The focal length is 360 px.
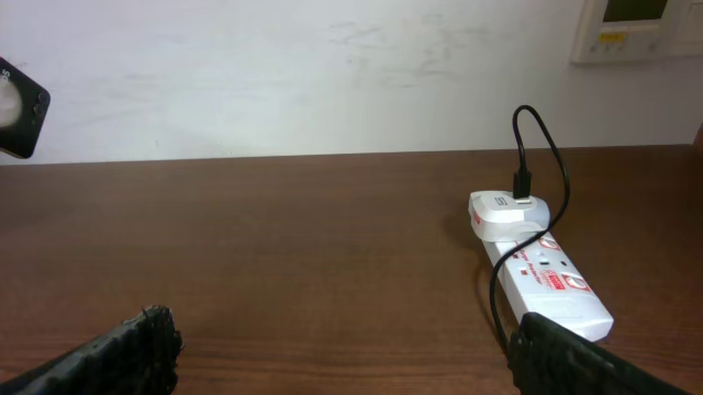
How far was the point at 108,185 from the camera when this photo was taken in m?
0.562

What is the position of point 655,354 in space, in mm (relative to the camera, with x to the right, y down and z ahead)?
(229, 119, 264)

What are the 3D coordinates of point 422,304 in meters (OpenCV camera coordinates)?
(0.066, 0.097, 0.318)

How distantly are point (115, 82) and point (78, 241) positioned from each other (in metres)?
0.284

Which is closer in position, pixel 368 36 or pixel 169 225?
pixel 169 225

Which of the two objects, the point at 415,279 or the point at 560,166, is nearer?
the point at 415,279

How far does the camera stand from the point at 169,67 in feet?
1.834

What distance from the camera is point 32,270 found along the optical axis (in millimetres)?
386

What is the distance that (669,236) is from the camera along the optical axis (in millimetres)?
389

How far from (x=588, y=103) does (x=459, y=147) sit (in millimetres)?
211

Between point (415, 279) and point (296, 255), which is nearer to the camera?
point (415, 279)

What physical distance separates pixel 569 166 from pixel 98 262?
0.649 m

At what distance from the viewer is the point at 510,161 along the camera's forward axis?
1.871 ft

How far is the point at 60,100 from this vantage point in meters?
0.588

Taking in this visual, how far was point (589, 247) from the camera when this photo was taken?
37.8 centimetres

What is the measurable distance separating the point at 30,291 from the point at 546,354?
463mm

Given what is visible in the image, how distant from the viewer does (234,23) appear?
0.526 m

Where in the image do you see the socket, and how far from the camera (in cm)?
[549, 288], 29.3 cm
